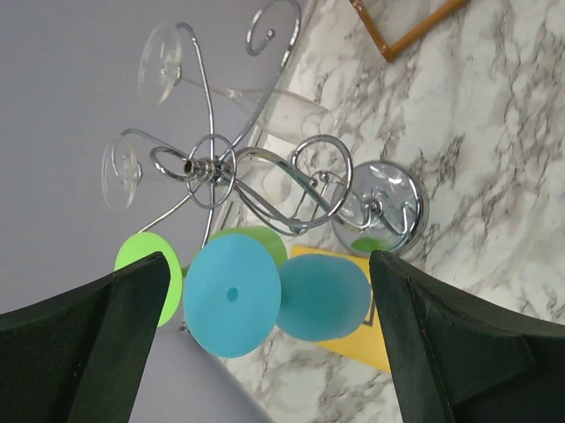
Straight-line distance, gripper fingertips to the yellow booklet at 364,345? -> 40.4 cm
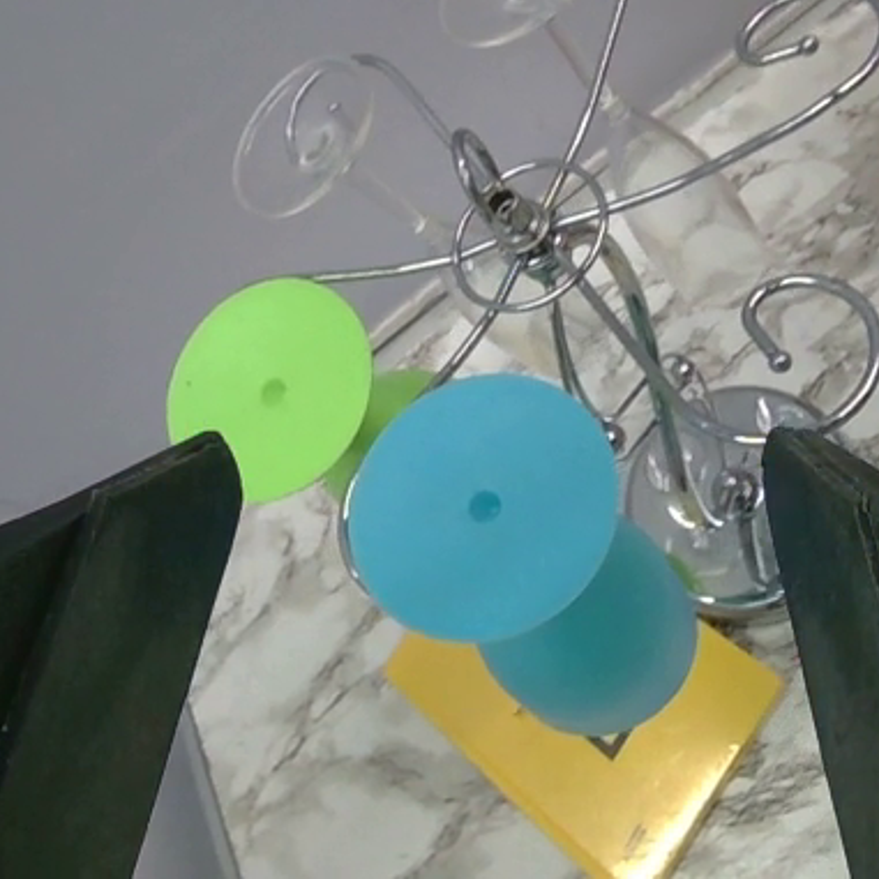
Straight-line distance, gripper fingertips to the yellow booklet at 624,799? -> 42.8 cm
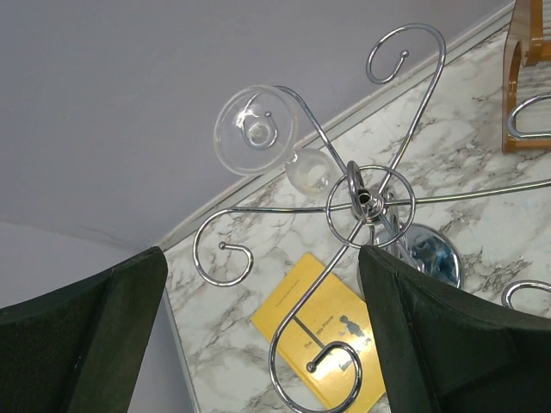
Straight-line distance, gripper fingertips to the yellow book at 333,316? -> 39.3 cm
